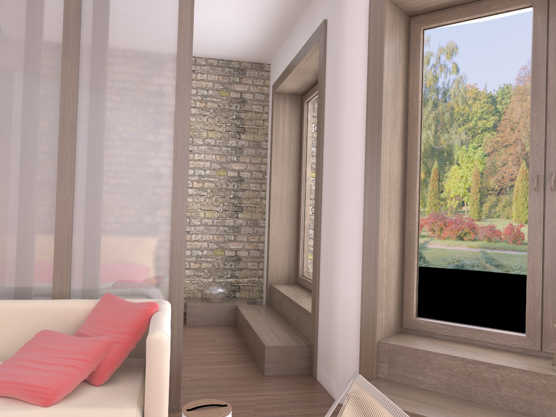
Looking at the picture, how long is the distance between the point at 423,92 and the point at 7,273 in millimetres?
2996

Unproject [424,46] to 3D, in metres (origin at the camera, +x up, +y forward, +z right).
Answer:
(1.15, 3.43, 1.04)

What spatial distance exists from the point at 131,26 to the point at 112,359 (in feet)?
6.74

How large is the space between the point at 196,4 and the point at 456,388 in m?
3.86

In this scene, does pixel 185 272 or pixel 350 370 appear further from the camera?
pixel 185 272

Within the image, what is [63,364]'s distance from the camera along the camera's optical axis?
2.22 meters

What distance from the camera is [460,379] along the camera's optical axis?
2.84 meters

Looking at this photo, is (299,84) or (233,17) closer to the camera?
(233,17)

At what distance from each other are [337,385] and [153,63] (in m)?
2.50

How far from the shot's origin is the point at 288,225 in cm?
576

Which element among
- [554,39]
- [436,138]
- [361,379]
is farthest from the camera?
[436,138]

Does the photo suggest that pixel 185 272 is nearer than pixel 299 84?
No

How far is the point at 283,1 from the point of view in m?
4.38

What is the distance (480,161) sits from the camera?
10.4ft

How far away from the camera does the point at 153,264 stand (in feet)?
10.2

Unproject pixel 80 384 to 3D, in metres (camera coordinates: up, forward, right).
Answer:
(-0.84, 2.31, -0.95)

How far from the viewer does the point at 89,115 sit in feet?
9.96

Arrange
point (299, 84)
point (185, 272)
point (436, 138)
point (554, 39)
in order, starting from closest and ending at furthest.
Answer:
point (554, 39)
point (436, 138)
point (299, 84)
point (185, 272)

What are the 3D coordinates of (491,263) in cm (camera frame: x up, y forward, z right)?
(-35, 311, 138)

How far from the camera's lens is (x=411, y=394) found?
2.88 meters

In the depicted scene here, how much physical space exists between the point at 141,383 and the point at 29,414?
1.79 ft

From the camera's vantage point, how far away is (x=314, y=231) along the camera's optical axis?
3929mm

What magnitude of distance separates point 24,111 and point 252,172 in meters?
3.36
